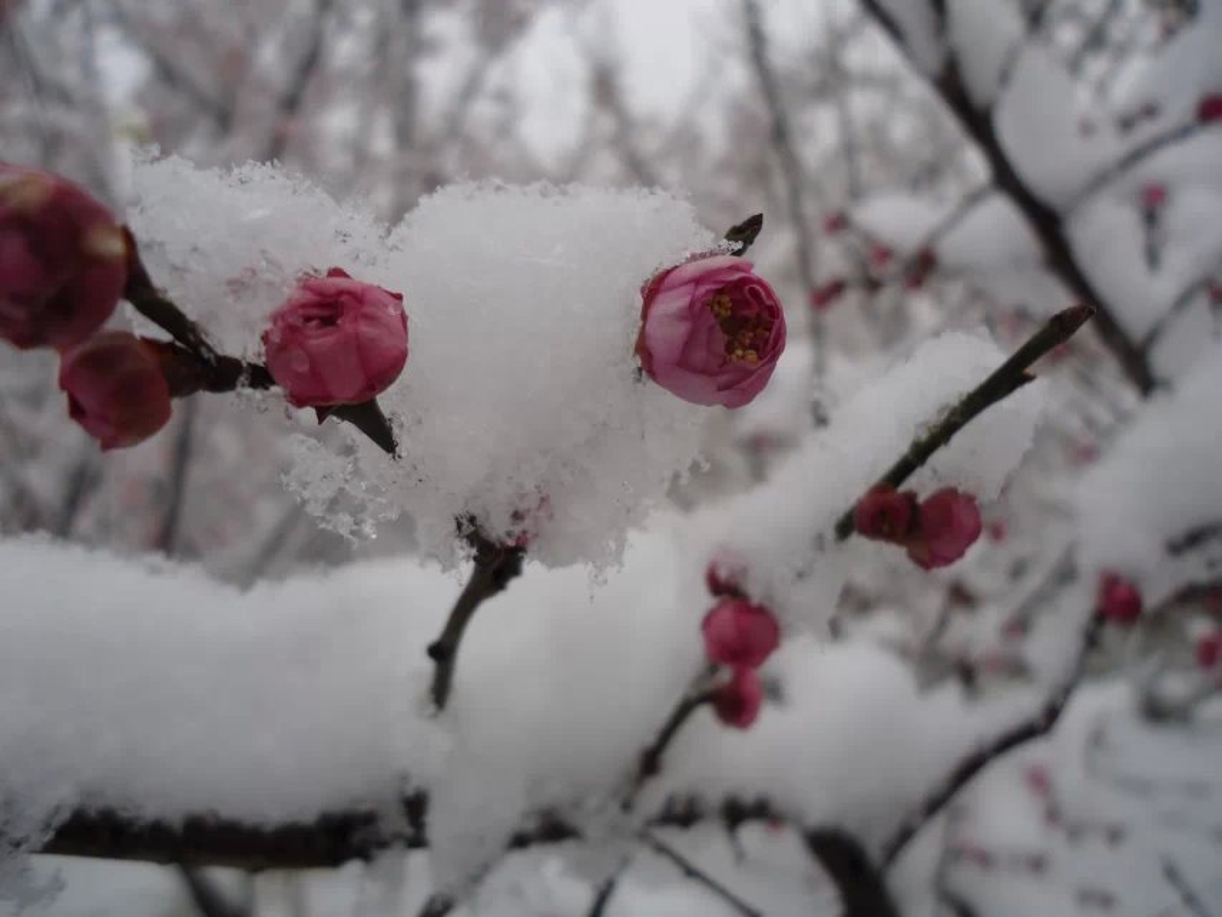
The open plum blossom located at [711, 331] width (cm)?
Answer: 1.0
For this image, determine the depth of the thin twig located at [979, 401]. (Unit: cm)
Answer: 7.6
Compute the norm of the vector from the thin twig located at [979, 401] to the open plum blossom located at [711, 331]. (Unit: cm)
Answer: 3.0
